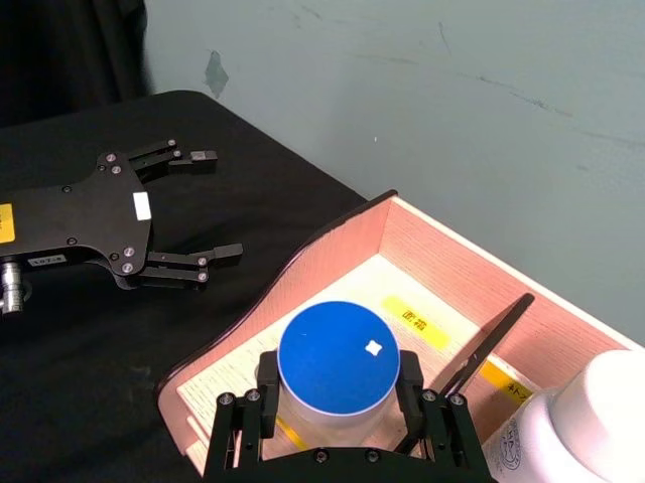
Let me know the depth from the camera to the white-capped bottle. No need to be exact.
12 cm

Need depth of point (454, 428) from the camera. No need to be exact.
13 cm

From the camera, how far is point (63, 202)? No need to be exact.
23 cm

